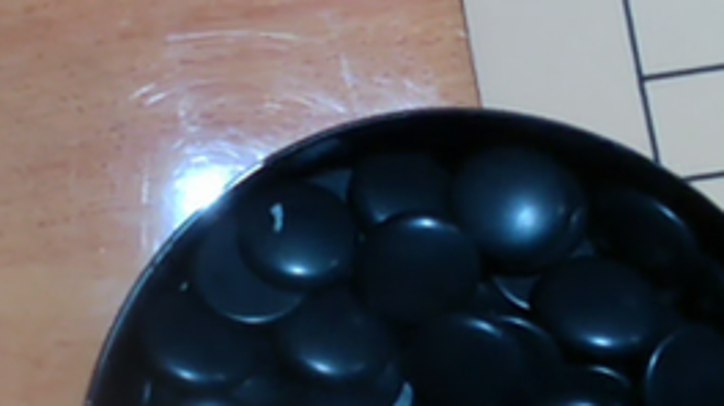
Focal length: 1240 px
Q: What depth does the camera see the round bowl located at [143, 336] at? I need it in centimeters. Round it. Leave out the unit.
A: 21
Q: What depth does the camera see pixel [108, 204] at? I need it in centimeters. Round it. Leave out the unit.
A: 25
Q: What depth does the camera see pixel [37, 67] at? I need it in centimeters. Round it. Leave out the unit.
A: 25
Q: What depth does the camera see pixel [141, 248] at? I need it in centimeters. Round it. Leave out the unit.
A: 25
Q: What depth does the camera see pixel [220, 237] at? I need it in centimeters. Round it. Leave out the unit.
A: 22
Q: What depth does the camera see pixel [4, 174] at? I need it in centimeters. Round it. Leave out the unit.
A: 25
